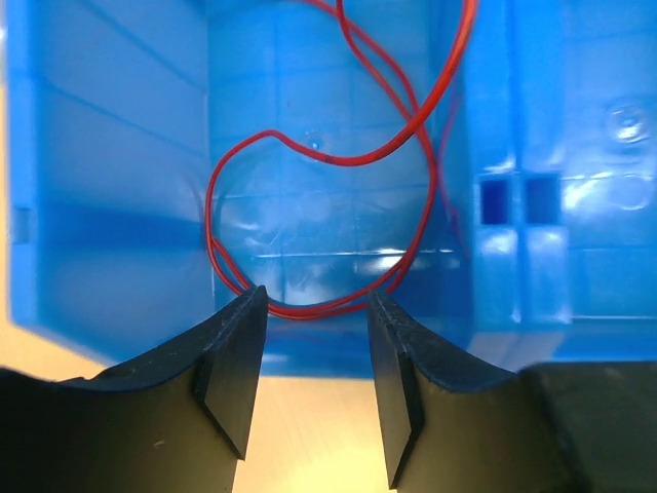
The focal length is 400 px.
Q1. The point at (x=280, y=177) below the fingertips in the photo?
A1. Nope.

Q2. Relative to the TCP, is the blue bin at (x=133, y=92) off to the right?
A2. Nope.

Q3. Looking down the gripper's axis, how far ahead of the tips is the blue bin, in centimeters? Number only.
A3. 8.6

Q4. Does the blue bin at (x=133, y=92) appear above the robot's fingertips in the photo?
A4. Yep.

